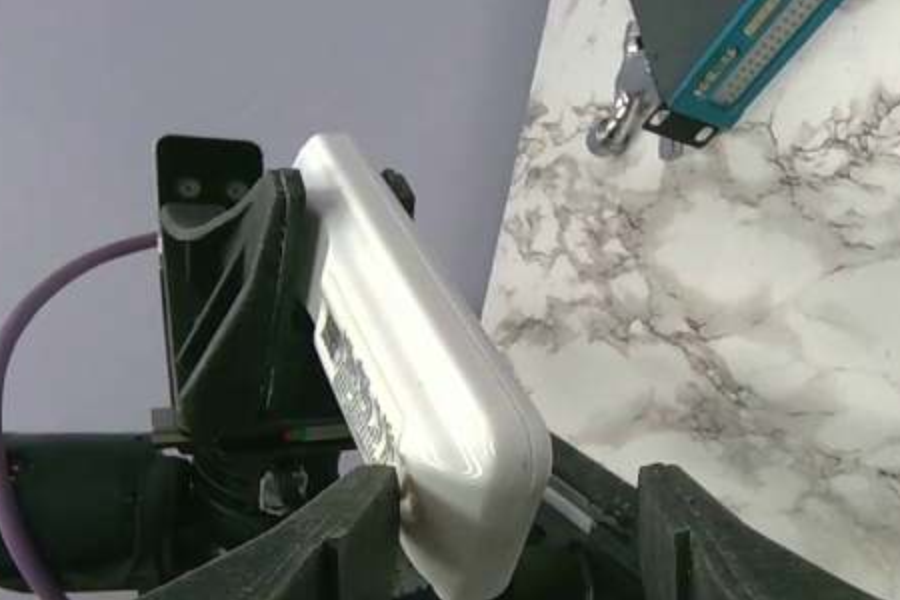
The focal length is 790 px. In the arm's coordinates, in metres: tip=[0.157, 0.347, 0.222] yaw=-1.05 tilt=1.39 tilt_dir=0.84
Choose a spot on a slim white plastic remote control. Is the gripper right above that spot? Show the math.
Slim white plastic remote control: pixel (433, 403)
Where the gripper would land: (519, 486)
Error right in the picture ≈ -0.001 m
Error up in the picture ≈ 0.014 m
Picture right, in the arm's axes = (cos(yaw), sin(yaw)) = (cos(-1.05), sin(-1.05)) = (0.498, -0.867)
Picture up, in the arm's axes = (-sin(yaw), cos(yaw)) = (0.867, 0.498)
Move = error right · picture right + error up · picture up = -0.001 · (0.498, -0.867) + 0.014 · (0.867, 0.498) = (0.012, 0.008) m
New position = tip + move = (0.157, 0.347) + (0.012, 0.008) = (0.169, 0.355) m
Distance to move = √(0.012² + 0.008²) = 0.014 m
Lined up (within 0.02 m)? 0.014 < 0.02, so yes
